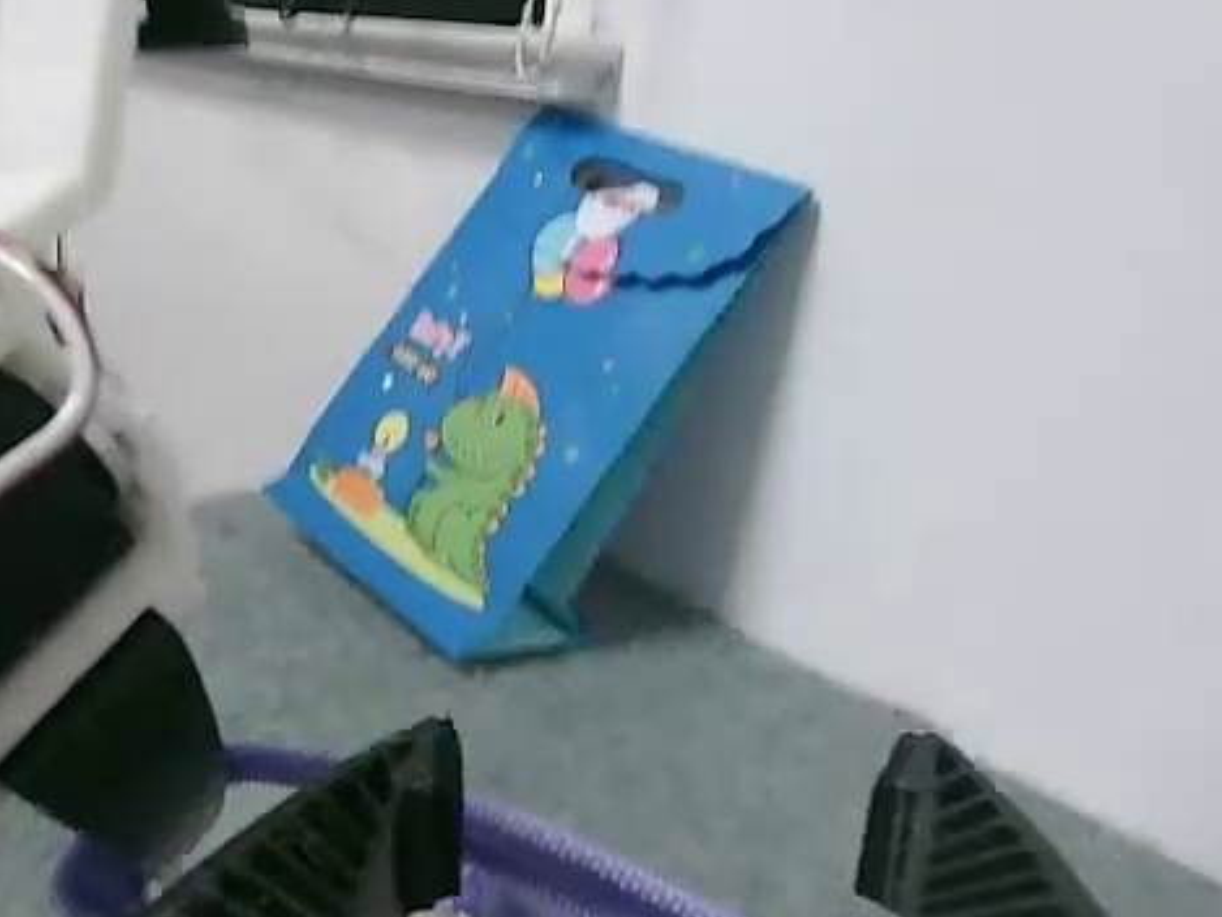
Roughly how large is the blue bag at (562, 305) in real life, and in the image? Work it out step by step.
Real span ≈ 25.2 cm
Endpoints: (393, 610), (655, 141)
Apparent span = sqrt((655 - 393)^2 + (610 - 141)^2) = 537 px
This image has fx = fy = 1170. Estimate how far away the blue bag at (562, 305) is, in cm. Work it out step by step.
Distance = focal length * real span / apparent span = 1170 * 25.2 / 537 = 54.9 cm
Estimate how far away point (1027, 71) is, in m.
0.436
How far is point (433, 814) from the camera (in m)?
0.117
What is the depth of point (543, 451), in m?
0.526
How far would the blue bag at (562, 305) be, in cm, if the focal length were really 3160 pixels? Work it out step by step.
Distance = focal length * real span / apparent span = 3160 * 25.2 / 537 = 148.3 cm
